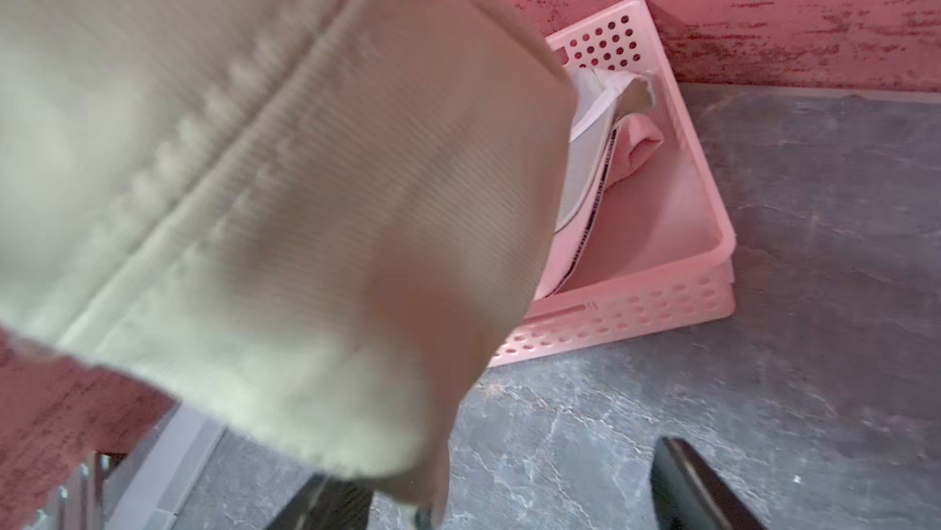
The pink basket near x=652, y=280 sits twenty-six centimetres from the camera.
